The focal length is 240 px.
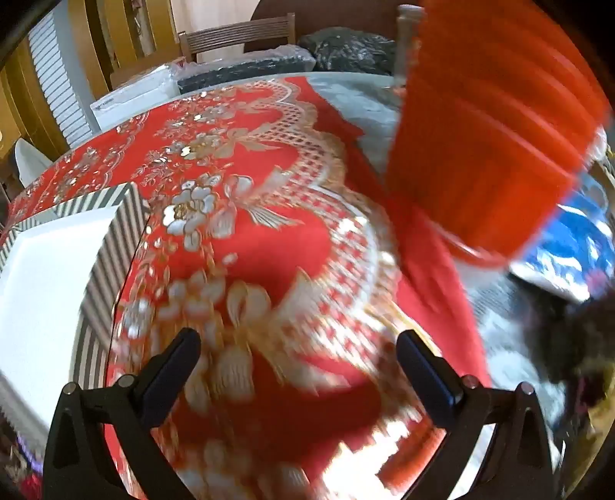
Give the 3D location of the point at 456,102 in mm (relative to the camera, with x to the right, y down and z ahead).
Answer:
(79, -79, 75)

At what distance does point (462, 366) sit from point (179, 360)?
0.480ft

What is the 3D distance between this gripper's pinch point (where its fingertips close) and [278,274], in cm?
3.4

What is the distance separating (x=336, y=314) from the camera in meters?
0.125

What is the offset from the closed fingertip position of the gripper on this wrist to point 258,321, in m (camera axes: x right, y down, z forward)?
(-0.022, -0.005, -0.005)

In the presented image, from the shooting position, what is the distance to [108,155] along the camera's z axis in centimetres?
26.9

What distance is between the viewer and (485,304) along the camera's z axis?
0.124m

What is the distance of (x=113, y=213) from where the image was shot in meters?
0.118

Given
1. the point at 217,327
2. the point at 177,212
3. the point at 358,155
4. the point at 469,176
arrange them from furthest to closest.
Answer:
1. the point at 358,155
2. the point at 177,212
3. the point at 217,327
4. the point at 469,176

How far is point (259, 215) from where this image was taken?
16.6cm

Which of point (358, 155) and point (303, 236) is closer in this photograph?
point (303, 236)

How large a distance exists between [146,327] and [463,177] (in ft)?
0.654

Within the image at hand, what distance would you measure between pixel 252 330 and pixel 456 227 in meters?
0.128

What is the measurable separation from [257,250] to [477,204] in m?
0.133

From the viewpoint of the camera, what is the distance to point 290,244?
151 millimetres

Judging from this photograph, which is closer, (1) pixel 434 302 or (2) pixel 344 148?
(1) pixel 434 302

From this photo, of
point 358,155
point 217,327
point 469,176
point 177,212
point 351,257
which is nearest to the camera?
point 469,176

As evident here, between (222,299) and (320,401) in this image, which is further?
(222,299)

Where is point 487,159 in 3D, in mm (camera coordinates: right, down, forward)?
(87, -48, 73)

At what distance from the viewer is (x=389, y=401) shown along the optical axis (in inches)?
3.84

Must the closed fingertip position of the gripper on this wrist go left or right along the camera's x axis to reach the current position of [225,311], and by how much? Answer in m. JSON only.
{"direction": "left", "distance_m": 0.042}

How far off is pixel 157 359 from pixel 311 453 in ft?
0.267

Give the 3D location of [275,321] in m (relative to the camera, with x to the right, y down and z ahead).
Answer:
(-0.012, 0.031, 0.124)

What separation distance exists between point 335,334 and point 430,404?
0.063 metres

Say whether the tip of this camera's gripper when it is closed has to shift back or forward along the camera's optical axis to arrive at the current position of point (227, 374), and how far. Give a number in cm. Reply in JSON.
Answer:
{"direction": "back", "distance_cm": 2.1}

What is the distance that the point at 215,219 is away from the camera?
167mm

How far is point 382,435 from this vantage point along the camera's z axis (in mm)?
88
